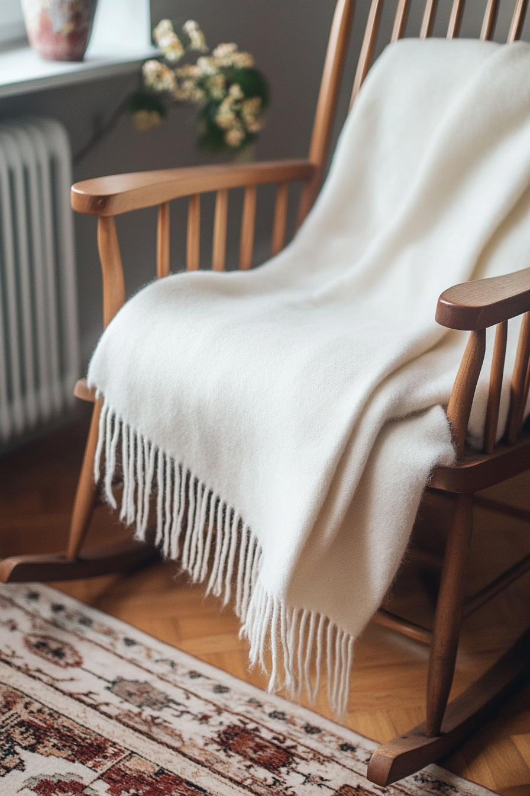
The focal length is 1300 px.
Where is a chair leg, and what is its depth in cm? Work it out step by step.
Location: (449, 613)
Endpoints: (430, 735), (467, 494)
Apparent size = √((467 - 430)² + (735 - 494)²) = 244 px
True size ≈ 32.2 cm
Depth = focal length · true size / apparent size = 1300 · 32.2 / 244 = 171.6 cm
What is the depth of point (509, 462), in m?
1.750
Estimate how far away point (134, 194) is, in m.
1.873
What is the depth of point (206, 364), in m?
1.778
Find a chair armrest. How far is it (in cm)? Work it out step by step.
Location: (178, 184)
Endpoints: (71, 198), (314, 167)
Apparent size = √((314 - 71)² + (198 - 167)²) = 245 px
True size ≈ 36.6 cm
Depth = focal length · true size / apparent size = 1300 · 36.6 / 245 = 194.2 cm
